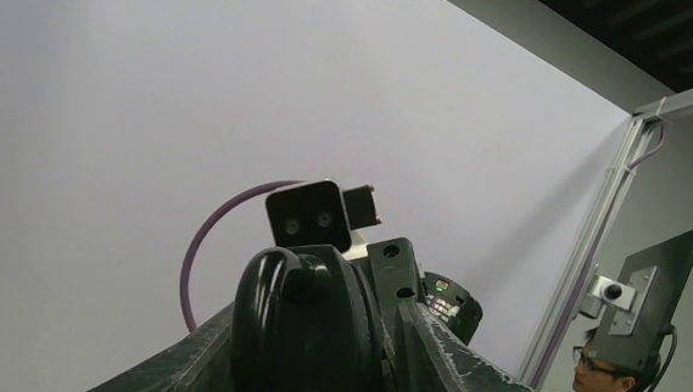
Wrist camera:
[request] Point (336, 302) and point (512, 297): distance (centimetres)?
[reply] about 75.2 cm
[request] Point (336, 302) — depth (centimetres)?
[reply] about 12.5 cm
[request] How far is point (429, 24) from where the picture was taken (centimetres)?
[reply] about 82.0 cm
[request] Tell me the distance from the viewpoint to point (531, 147). Give it in centimetres.
[reply] about 83.3 cm
[request] Need the closer of point (512, 297) and point (582, 80) to the camera.
[reply] point (512, 297)
[request] How far from the camera would you say point (468, 145) is (centimetres)?
[reply] about 81.8 cm
[request] Distance of point (491, 0) from the lens (centimetres)?
[reply] about 232.0 cm
